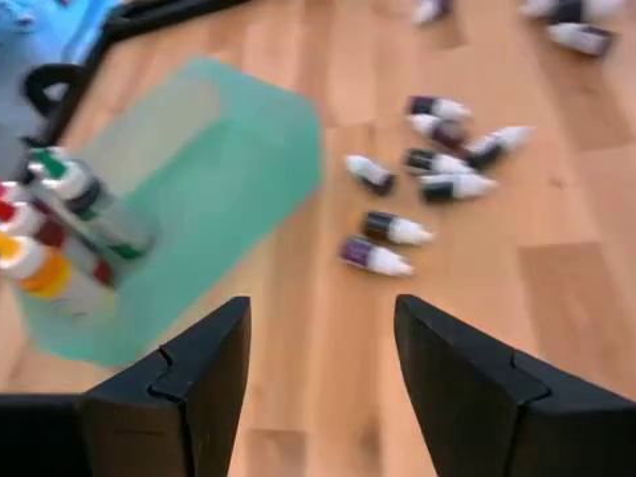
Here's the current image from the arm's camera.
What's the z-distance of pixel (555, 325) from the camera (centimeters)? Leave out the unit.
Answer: 25.2
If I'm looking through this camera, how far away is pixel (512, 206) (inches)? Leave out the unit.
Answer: 11.9
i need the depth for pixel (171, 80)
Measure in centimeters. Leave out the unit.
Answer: 40.6
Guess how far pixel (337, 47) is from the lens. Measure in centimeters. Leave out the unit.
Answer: 46.9
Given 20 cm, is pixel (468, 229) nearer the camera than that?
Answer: no
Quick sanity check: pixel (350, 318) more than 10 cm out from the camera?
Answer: yes
